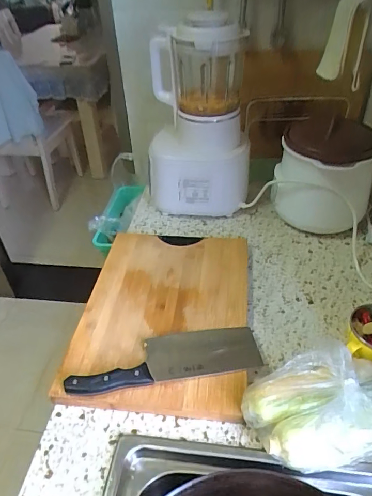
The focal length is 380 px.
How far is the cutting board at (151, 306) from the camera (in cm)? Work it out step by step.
Endpoints: (51, 384), (247, 384)
Real span ≈ 35.9 cm
Span in pixels = 247 - 51 = 196 px
Distance from the camera = focal length * real span / span in pixels = 380 * 35.9 / 196 = 69.6 cm
